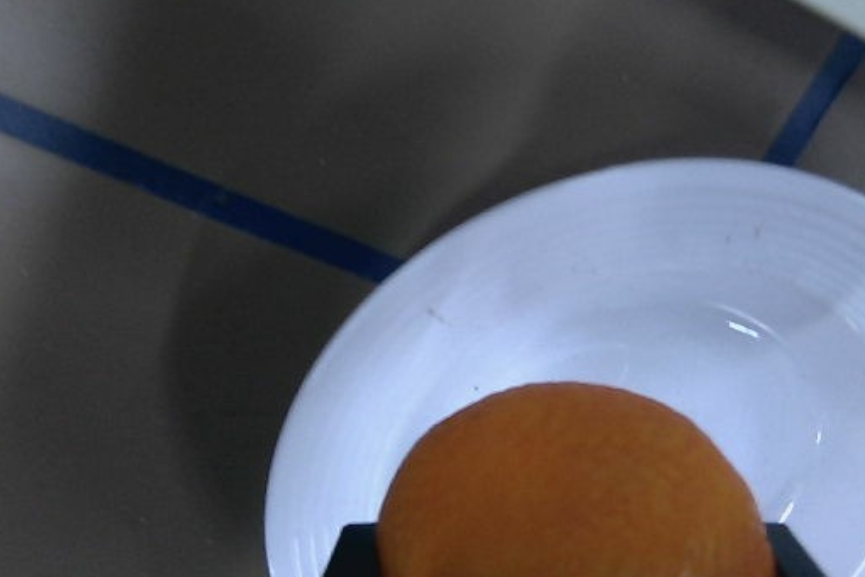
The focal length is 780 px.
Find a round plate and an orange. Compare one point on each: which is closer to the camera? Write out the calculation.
Round plate: pixel (752, 294), depth ≈ 22.6 cm
Orange: pixel (570, 538), depth ≈ 13.1 cm
Compare the depths: 13.1 < 22.6
Closer to the camera: orange
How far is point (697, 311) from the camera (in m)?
0.227
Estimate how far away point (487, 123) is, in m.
0.205
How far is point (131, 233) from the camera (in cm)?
20.3
